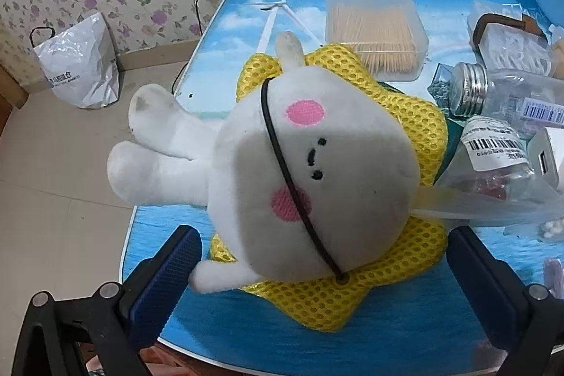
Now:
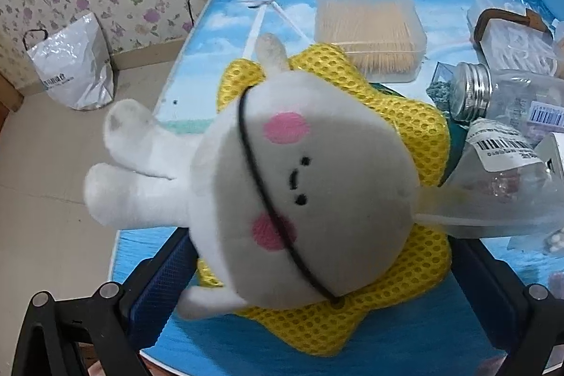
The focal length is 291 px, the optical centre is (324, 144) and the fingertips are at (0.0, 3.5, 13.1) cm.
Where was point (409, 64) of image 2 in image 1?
[412, 64]
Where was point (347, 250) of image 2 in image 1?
[352, 221]
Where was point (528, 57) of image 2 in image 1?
[523, 59]
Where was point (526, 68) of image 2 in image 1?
[521, 68]
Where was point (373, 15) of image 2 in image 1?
[379, 18]
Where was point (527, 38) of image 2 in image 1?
[522, 41]
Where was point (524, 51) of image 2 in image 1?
[519, 53]
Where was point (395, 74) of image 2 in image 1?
[399, 73]
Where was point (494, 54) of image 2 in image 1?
[490, 55]
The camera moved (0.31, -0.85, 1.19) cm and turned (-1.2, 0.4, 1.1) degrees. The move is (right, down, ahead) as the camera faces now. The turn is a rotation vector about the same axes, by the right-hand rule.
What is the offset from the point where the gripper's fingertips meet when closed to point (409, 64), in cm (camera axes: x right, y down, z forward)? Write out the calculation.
Match in image 1: (412, 64)
Lens distortion: small
With the camera's turn undone = (412, 64) rotated by (1.2, -0.4, -1.1) degrees = (409, 56)
Shift in y = 56 - 64 = -8 px, too small to triangulate
Depth by eye: about 15.6 cm
Right of the camera: about 4.9 cm
Down from the camera: about -4.6 cm
From the fingertips = (right, down, depth) - fingertips = (4.9, -4.6, 15.6) - (0.0, 3.5, 13.1) = (4.9, -8.1, 2.5) cm
Would the fingertips close on that exact spot? no
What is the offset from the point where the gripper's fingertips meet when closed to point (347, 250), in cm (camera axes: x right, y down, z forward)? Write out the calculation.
Match in image 1: (352, 221)
Lens distortion: too large to triangulate
Depth by eye: about 8.2 cm
Right of the camera = (x - centre x) * depth / focal length = (347 - 324) * 8.2 / 291 = 0.6 cm
Down from the camera = (y - centre y) * depth / focal length = (250 - 144) * 8.2 / 291 = 3.0 cm
From the fingertips = (right, down, depth) - fingertips = (0.6, 3.0, 8.2) - (0.0, 3.5, 13.1) = (0.6, -0.5, -4.9) cm
Would the fingertips close on that exact spot? maybe
